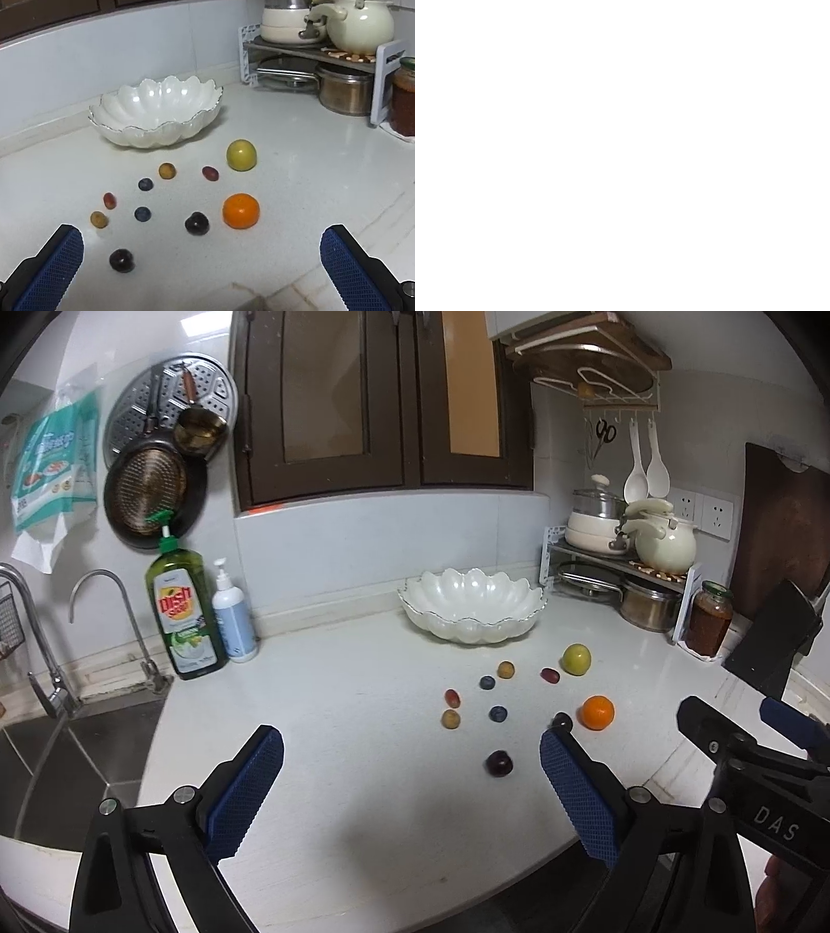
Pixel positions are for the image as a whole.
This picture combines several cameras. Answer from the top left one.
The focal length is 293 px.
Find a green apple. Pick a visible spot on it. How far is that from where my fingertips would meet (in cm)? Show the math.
Where the fingertips would meet: at (204, 220), depth ≈ 12.9 cm
Green apple: at (241, 154), depth ≈ 44.1 cm
Ahead = object depth - fingertip depth = 44.1 - 12.9 = 31.2 cm
Right of the fingertips ≈ 5.8 cm
Down from the fingertips ≈ -1.4 cm
Straight-line distance = √(ahead² + right² + down²) = √(31.2² + 5.8² + (-1.4)²) = 31.8 cm
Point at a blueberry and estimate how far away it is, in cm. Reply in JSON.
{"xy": [146, 184], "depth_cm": 43.5}
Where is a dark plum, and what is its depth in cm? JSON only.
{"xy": [198, 224], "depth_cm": 34.1}
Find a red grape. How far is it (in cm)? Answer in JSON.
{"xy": [210, 172], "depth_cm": 44.3}
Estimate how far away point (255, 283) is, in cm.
27.6
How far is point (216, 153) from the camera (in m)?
0.515
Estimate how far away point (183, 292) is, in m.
0.276
